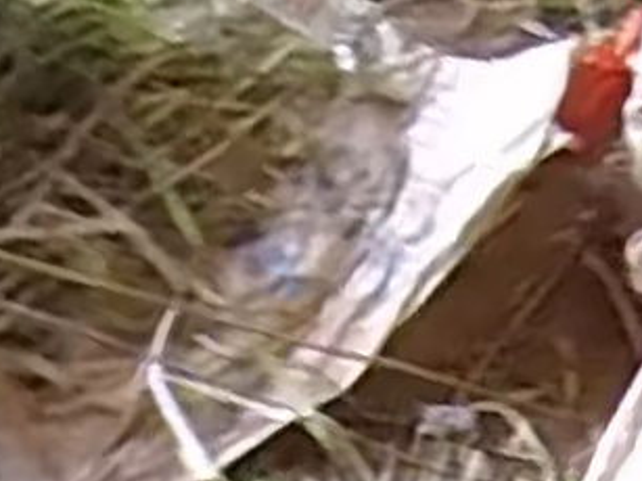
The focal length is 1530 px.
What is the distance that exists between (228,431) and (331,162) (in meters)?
0.30

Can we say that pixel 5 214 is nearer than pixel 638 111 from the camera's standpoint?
No

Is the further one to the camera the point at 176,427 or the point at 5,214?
the point at 5,214

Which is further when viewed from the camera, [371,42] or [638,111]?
[371,42]

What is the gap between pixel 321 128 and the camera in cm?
126.6

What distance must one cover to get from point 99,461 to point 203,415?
7.2cm

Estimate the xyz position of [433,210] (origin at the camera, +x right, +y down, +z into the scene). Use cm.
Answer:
(7.7, -2.1, 104.8)

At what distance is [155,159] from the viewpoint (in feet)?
3.98

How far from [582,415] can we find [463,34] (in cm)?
53.9

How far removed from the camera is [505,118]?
1109 mm

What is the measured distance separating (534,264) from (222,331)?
9.41 inches

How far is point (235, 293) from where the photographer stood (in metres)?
1.13

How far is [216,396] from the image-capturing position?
102.7 centimetres

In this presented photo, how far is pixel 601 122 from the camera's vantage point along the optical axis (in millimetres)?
1139

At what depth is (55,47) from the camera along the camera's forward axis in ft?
4.17

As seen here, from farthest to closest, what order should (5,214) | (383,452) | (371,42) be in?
(371,42)
(5,214)
(383,452)

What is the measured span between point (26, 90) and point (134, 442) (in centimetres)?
34.0

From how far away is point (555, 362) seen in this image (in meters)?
1.00

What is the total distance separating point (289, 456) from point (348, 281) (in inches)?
7.10

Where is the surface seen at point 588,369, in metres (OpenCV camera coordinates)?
(0.175, 0.084, 0.992)

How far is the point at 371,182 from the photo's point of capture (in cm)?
120.0

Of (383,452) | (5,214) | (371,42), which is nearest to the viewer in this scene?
(383,452)

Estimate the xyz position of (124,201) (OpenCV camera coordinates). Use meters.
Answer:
(-0.147, -0.029, 1.188)
